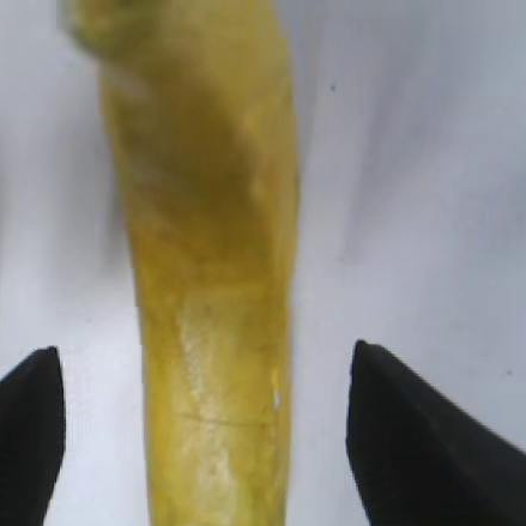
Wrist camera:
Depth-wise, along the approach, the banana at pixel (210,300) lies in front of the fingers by 1.6cm.
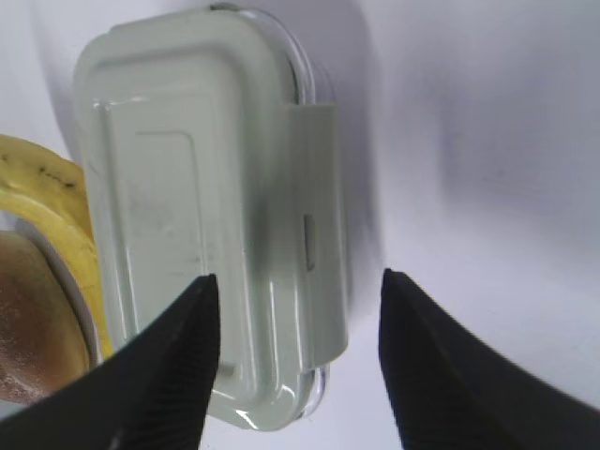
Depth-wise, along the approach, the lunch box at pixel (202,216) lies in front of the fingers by 4.4cm.
